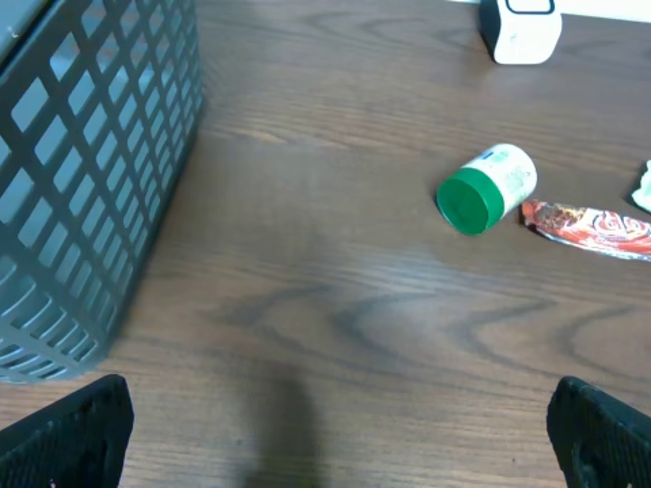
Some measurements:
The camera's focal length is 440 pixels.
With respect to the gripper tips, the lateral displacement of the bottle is 0.145m to the right.
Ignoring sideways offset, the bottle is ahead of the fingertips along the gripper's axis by 0.330m.
